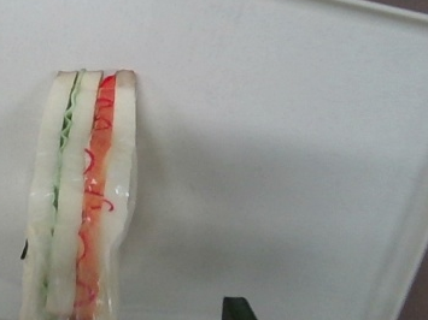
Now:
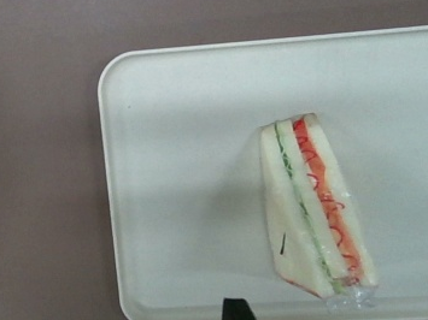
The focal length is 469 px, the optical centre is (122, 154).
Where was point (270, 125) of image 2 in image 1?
[71, 73]
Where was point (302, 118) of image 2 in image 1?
[115, 74]
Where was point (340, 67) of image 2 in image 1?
[187, 18]
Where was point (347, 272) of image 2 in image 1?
[72, 308]
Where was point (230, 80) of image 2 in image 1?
out of view
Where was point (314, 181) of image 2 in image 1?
[88, 160]
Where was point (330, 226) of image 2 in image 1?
[79, 232]
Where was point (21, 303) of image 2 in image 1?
out of view
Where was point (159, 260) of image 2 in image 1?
out of view
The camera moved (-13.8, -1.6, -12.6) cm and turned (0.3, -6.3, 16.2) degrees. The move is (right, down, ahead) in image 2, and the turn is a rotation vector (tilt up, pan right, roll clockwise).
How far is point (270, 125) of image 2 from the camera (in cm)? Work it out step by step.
Same point in image 1: (71, 73)
Lens distortion: small
With the camera's turn undone = (71, 73) rotated by (-0.3, 6.3, -16.2) degrees = (102, 86)
Disparity in x = 102 - 270 = -168 px
Pixels from centre = 102 - 122 = -20 px
Depth = (focal length × move right - pixels from centre × move ahead) / disparity = (469 × (-13.8) - (-20) × (-12.6)) / (-168) = (-6472.2 - 252) / (-168) = -6724.2 / (-168) = 40.0 cm
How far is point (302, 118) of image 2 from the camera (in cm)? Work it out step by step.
Same point in image 1: (115, 74)
Lens distortion: small
With the camera's turn undone = (115, 74) rotated by (-0.3, 6.3, -16.2) degrees = (144, 74)
Disparity in x = 144 - 302 = -158 px
Pixels from centre = 144 - 122 = 22 px
Depth = (focal length × move right - pixels from centre × move ahead) / disparity = (469 × (-13.8) - 22 × (-12.6)) / (-158) = (-6472.2 - (-277.2)) / (-158) = -6195 / (-158) = 39.2 cm
